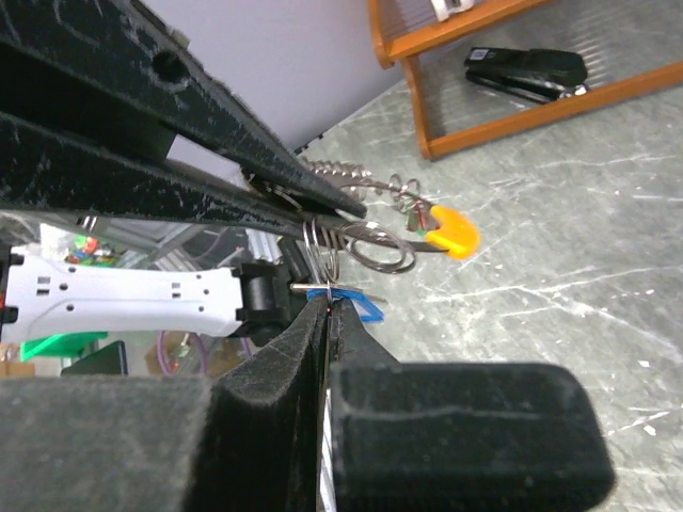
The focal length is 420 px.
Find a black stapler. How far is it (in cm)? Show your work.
Pixel: (535, 75)
Opposite edges: (525, 98), (526, 51)
Size in the image = √((526 - 525)² + (98 - 51)²) = 47 px
Real size ≈ 5.6 cm
Depth = focal length × real size / size in the image = 420 × 5.6 / 47 = 50.0 cm
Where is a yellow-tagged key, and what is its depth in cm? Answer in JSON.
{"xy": [456, 235], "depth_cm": 16.8}
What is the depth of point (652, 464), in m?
0.38
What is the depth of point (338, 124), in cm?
65.4
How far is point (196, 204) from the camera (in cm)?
11.7
